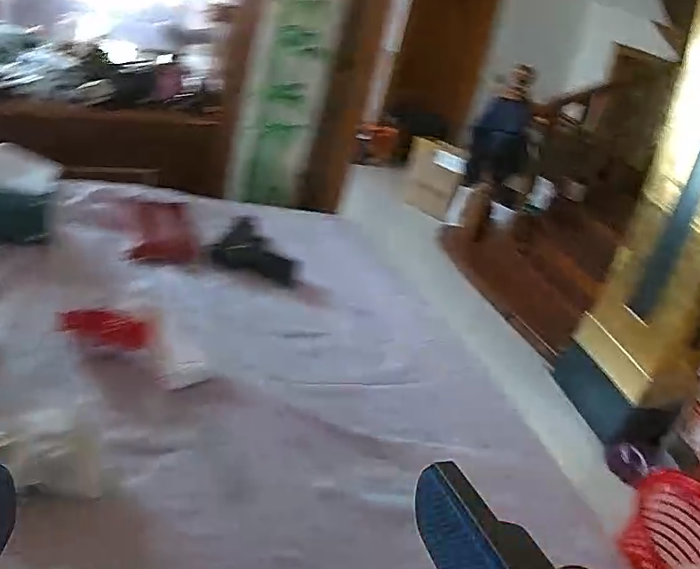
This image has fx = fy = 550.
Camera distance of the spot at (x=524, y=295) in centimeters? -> 277 cm
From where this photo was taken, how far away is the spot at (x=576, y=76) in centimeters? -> 518 cm
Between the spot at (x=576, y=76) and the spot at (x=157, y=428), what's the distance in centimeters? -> 594 cm
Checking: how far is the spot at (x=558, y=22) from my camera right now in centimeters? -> 491 cm
